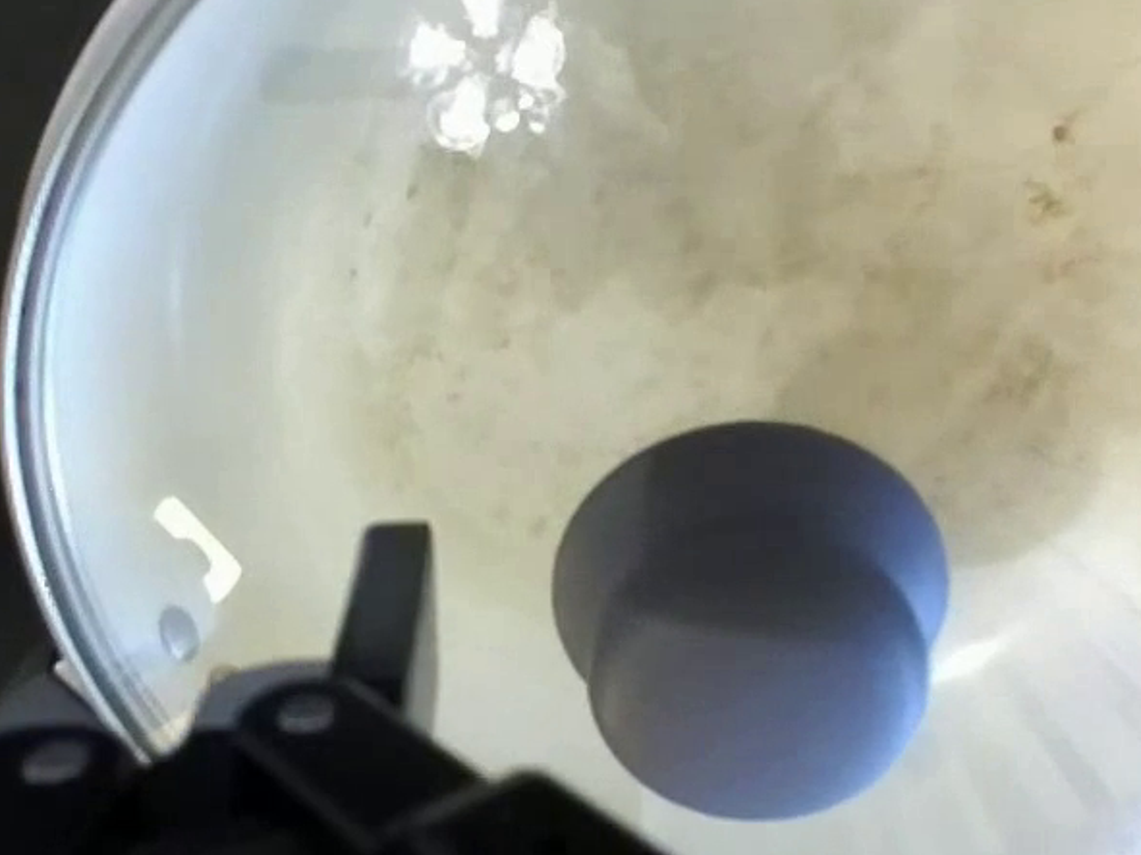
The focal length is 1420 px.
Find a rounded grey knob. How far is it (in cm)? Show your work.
Position in the image: (751, 551)
Edges: (700, 812), (784, 425)
Apparent size = sqrt((784 - 700)^2 + (812 - 425)^2) = 396 px
Physical size ≈ 6.2 cm
Distance from the camera = focal length * physical size / apparent size = 1420 * 6.2 / 396 = 22.2 cm
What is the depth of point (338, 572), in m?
0.35
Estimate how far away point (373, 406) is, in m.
0.33
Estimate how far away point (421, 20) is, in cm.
28.7
